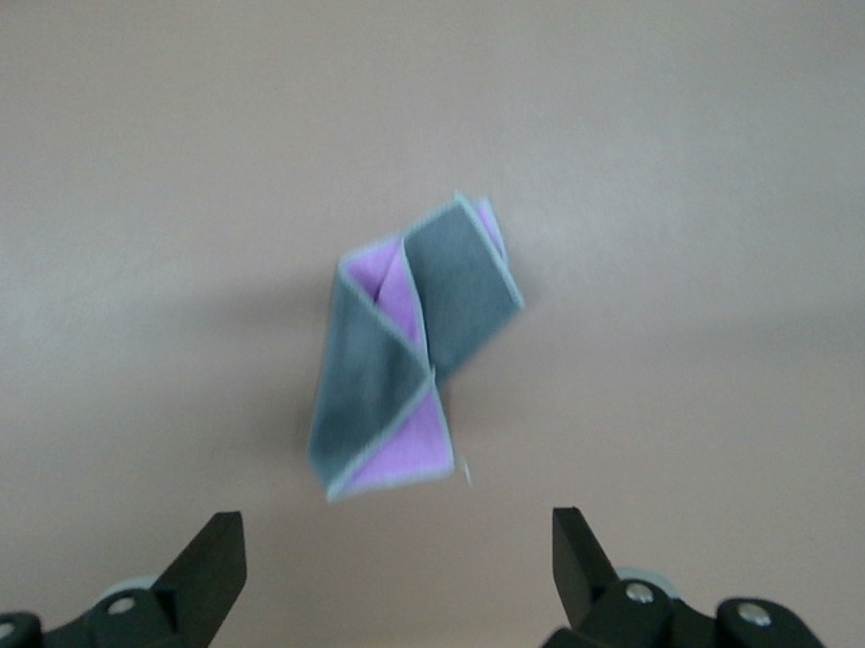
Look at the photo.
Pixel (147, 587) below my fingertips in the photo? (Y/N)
Y
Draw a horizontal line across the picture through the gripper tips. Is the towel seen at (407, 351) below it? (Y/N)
N
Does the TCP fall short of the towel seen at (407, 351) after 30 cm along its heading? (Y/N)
N
